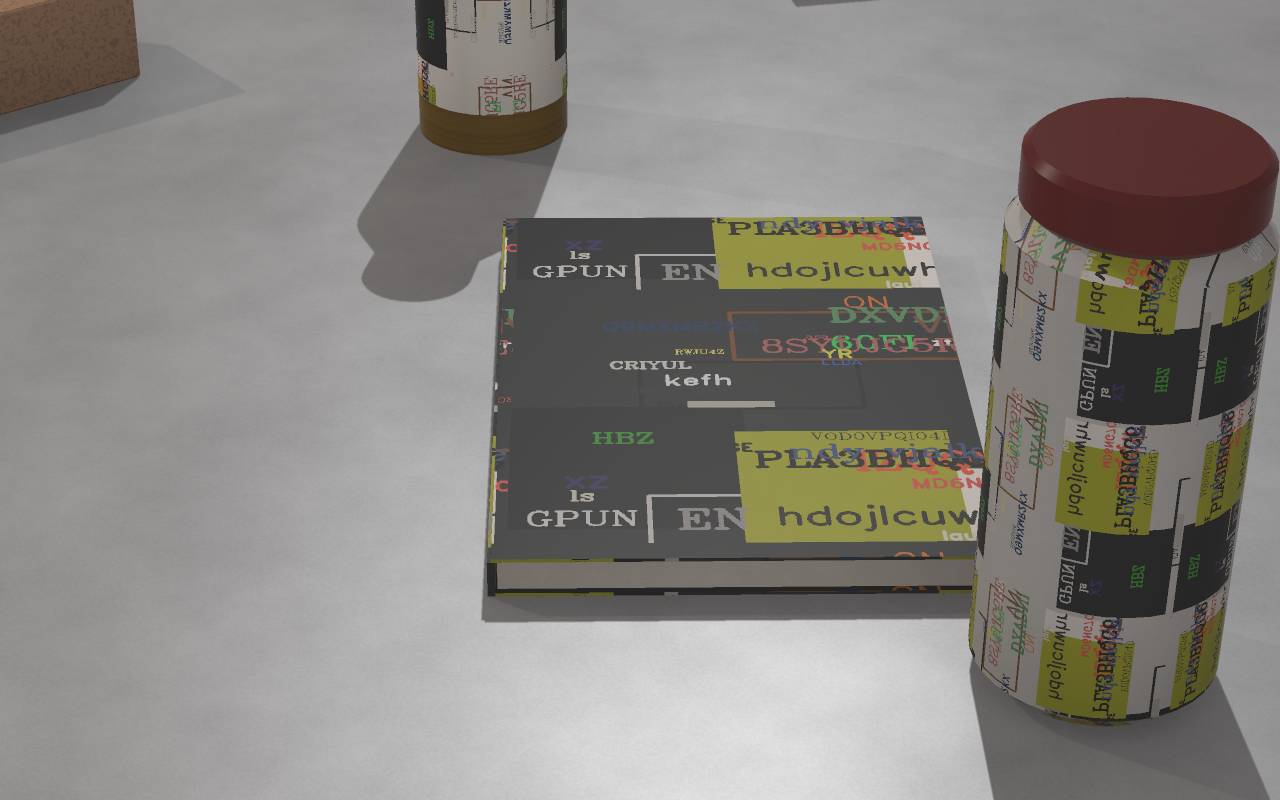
Is the jar near (1121,406) located more distant from the camera compared to pixel (1178,94)?
Options: Yes | No
No
The book near (728,411): more than 32 cm from the lens or not?
Options: No | Yes
Yes
How far does the jar near (1121,406) sit from the book near (728,411)?
Options: 17.4 cm | 8.1 cm | 11.9 cm
17.4 cm
Would you say pixel (515,405) or pixel (1119,107) is farther from the camera?
Options: pixel (1119,107) | pixel (515,405)
pixel (515,405)
Is the gap between the camera and pixel (1209,437) smaller than 110 cm?
Options: Yes | No
Yes
